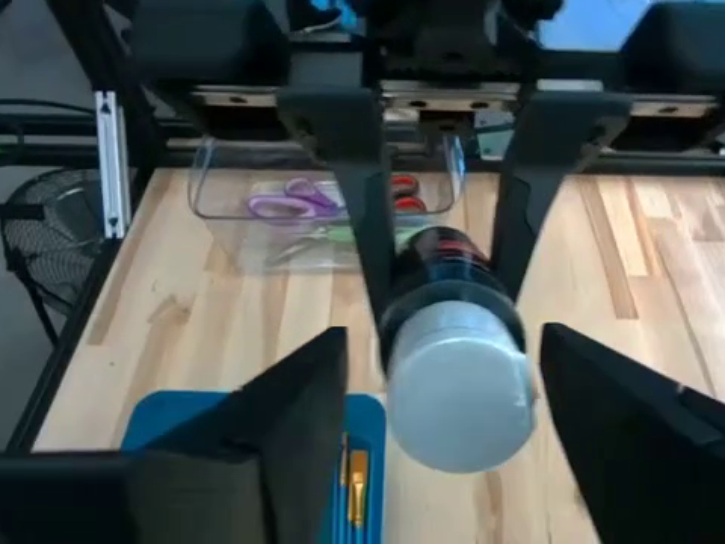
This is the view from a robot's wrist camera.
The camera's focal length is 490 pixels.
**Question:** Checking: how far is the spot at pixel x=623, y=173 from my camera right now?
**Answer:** 57.5 centimetres

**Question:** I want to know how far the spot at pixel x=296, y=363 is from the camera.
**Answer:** 8.6 centimetres

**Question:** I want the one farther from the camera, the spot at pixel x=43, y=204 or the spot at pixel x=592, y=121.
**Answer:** the spot at pixel x=43, y=204

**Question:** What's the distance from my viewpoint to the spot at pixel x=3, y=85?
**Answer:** 216.5 centimetres

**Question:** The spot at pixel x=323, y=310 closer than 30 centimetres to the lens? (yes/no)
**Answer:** no

